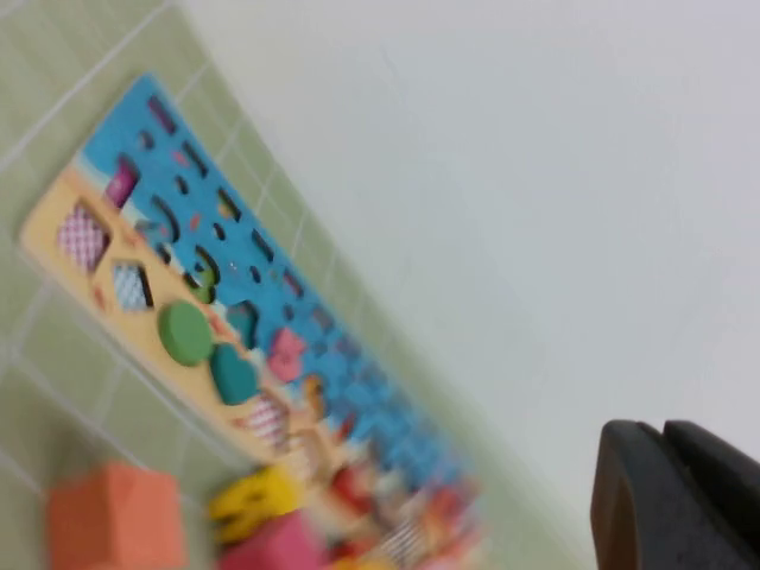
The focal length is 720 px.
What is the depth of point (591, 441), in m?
0.838
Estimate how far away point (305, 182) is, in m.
0.633
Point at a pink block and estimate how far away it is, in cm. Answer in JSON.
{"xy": [286, 545], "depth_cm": 34.1}
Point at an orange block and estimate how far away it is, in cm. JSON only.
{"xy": [114, 519], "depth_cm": 26.0}
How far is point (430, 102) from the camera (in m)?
0.592
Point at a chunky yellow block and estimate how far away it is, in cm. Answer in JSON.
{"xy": [265, 495], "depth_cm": 38.2}
